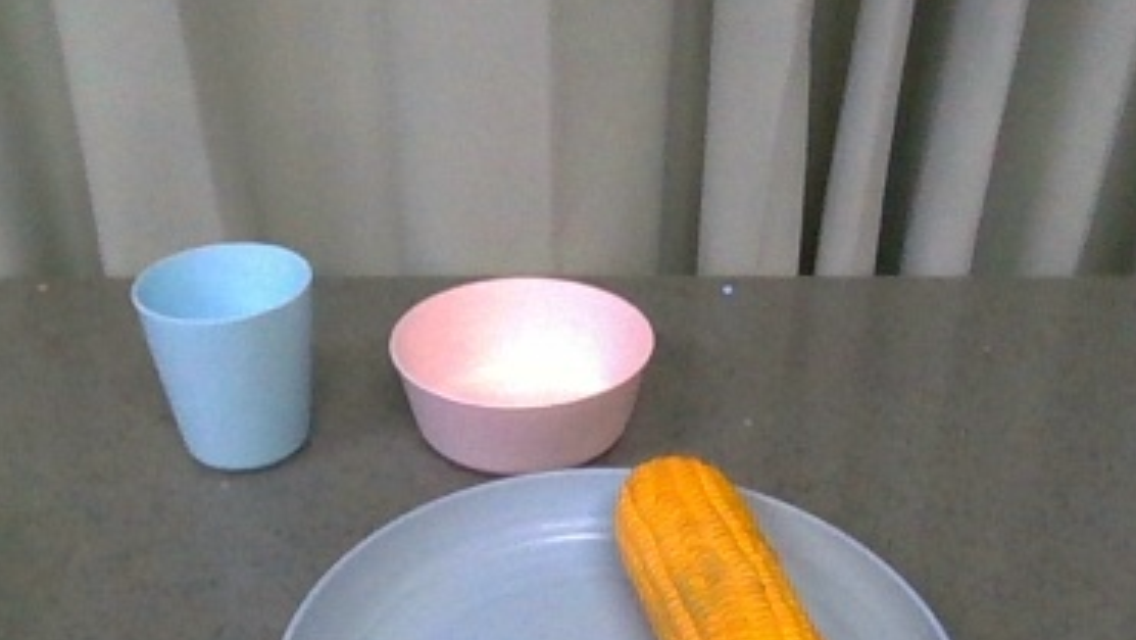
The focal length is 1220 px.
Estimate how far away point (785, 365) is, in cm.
63.1
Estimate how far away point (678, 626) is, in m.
0.406
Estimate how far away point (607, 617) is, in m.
0.458
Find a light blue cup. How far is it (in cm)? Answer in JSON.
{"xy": [231, 421], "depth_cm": 53.3}
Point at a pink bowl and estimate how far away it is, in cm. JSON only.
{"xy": [519, 368], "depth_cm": 60.7}
